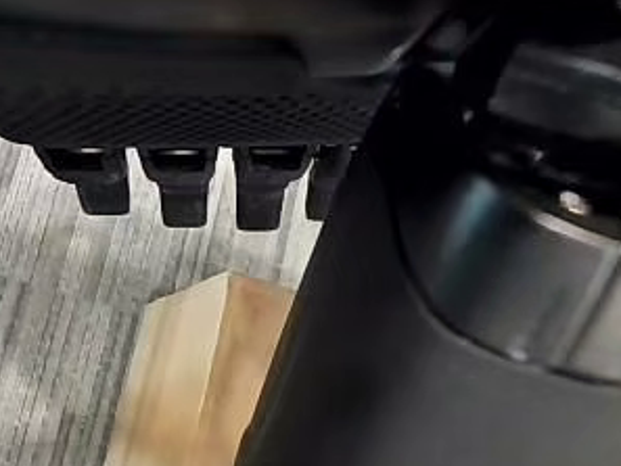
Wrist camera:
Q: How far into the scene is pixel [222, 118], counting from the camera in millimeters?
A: 78 mm
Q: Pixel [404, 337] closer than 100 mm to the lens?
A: Yes
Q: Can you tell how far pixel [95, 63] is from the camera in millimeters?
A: 60 mm
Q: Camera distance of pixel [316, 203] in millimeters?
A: 144 mm
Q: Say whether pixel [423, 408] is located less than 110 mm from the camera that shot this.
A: Yes
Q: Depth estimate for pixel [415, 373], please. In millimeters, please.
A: 63 mm
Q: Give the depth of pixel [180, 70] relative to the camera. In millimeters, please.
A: 61 mm
